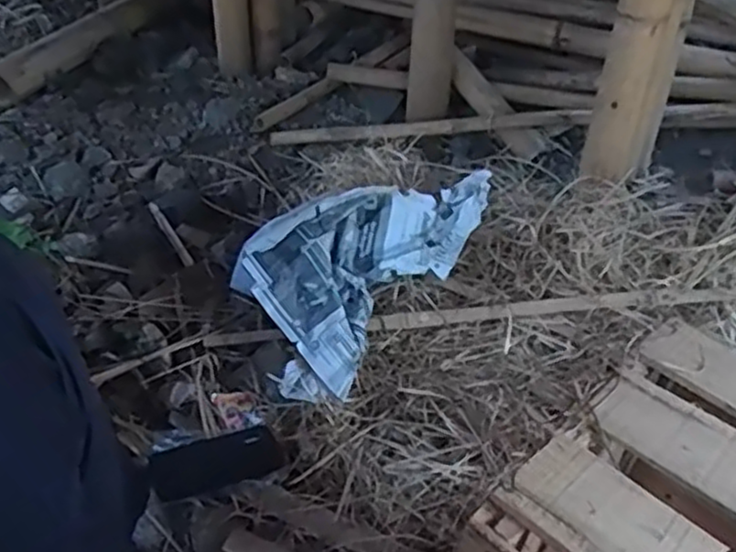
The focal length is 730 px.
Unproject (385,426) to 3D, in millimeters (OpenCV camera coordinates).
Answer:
(25, 204, 1000)

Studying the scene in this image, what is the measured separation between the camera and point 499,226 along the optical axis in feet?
4.191

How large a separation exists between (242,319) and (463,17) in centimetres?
98.0

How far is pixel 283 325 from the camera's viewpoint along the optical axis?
41.58 inches

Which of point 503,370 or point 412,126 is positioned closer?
point 503,370

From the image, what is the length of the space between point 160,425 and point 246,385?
0.130m

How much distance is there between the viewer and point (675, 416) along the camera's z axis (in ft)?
1.831

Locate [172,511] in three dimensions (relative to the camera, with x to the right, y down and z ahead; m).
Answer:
(-0.231, 0.278, 0.876)

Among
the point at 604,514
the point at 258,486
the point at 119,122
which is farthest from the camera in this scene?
the point at 119,122

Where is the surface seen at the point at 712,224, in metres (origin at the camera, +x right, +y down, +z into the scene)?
(0.563, -0.084, 1.179)

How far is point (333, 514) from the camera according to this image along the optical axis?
892 millimetres

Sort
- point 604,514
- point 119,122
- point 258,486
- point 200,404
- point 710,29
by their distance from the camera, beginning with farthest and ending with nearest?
1. point 710,29
2. point 119,122
3. point 200,404
4. point 258,486
5. point 604,514

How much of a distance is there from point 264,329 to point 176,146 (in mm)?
558

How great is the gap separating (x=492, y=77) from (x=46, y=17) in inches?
44.54

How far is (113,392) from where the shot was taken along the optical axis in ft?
3.316

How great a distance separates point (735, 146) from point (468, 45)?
71.9 centimetres

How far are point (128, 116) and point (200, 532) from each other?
0.981 m

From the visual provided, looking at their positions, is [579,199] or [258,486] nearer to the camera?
[258,486]

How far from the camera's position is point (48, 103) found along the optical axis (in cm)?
160.1

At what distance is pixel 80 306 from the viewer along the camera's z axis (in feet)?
3.643

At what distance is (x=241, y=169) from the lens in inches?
57.62

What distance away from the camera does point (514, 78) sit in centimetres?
172.9

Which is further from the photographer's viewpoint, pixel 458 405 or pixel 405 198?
pixel 405 198
